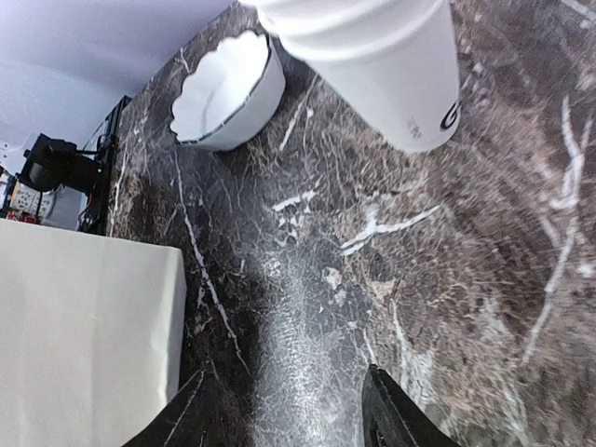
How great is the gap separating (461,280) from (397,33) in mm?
134

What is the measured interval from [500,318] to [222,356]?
0.677 feet

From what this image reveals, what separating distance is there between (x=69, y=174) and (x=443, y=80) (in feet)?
1.778

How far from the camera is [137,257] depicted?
0.705 feet

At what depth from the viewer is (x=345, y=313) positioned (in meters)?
0.197

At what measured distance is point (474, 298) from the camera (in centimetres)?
15.5

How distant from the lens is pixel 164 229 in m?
0.339

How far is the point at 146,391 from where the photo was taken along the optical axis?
0.180 metres

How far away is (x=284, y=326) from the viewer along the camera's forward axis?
8.66 inches

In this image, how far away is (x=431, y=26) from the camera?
10.2 centimetres

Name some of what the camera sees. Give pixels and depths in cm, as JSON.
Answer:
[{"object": "bag", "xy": [84, 345], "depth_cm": 17.1}, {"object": "white scalloped dish", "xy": [228, 93], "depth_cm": 32.8}]

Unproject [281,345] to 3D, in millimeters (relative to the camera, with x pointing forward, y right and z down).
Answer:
(216, -5, 86)

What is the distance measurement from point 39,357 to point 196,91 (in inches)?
12.12

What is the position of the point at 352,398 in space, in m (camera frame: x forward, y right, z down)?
(0.177, 0.039, 0.109)

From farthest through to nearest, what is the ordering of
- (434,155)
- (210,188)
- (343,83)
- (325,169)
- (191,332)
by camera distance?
(210,188)
(191,332)
(325,169)
(434,155)
(343,83)

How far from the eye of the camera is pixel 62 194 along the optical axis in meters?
0.677

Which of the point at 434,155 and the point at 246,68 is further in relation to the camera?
the point at 246,68

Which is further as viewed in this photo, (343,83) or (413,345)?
(413,345)
